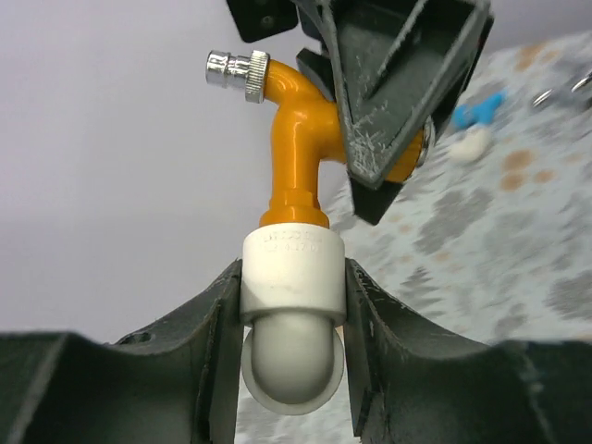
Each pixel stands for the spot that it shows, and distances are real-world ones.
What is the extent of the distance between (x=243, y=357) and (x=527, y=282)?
15.38 inches

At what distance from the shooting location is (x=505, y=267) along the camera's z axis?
0.43 metres

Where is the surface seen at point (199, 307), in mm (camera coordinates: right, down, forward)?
(-27, 22, 96)

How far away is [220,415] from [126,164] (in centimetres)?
58.4

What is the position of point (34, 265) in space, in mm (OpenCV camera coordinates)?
(-414, 65, 556)

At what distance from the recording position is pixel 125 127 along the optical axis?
58.5 cm

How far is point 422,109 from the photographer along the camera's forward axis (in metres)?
0.14

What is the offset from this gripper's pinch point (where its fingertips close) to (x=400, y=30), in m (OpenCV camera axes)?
(0.044, -0.100, 0.001)

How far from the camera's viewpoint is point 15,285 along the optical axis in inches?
21.59

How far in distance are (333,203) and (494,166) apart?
324mm

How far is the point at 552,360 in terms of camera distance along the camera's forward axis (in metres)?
0.03

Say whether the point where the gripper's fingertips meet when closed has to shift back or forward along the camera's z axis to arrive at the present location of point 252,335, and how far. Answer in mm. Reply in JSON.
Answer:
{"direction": "back", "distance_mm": 28}

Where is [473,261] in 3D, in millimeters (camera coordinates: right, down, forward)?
(220, 49, 463)

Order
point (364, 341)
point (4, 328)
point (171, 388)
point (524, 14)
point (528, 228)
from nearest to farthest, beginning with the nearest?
1. point (171, 388)
2. point (364, 341)
3. point (528, 228)
4. point (4, 328)
5. point (524, 14)

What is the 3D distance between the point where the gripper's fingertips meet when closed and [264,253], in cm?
3.2

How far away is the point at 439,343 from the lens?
0.227 ft

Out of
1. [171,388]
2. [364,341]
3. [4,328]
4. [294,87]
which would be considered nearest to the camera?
[171,388]

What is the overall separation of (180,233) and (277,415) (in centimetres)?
34.6

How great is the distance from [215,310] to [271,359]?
30 millimetres

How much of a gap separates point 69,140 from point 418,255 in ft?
1.82

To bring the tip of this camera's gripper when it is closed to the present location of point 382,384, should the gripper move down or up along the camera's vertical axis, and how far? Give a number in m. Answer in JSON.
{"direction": "down", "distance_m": 0.018}

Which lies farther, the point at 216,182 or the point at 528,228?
the point at 216,182

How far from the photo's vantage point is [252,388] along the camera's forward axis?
0.12m

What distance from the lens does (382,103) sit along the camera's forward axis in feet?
0.46

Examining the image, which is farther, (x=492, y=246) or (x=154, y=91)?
(x=154, y=91)

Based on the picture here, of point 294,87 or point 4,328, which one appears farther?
point 4,328

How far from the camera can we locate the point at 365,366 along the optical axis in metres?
0.10
